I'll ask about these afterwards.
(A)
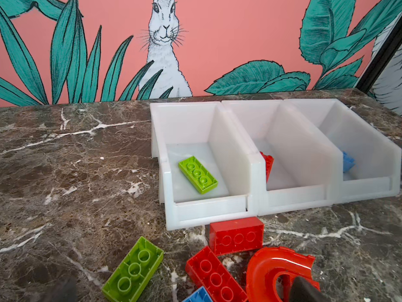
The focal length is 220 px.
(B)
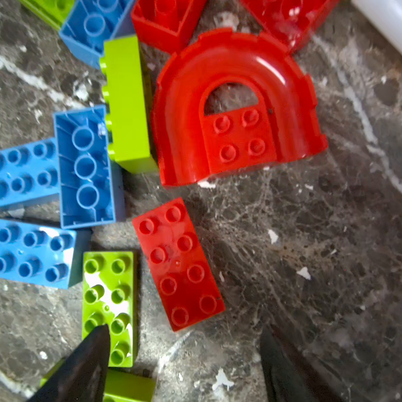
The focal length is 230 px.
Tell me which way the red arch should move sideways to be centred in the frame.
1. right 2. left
2

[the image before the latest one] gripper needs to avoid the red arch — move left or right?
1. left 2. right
1

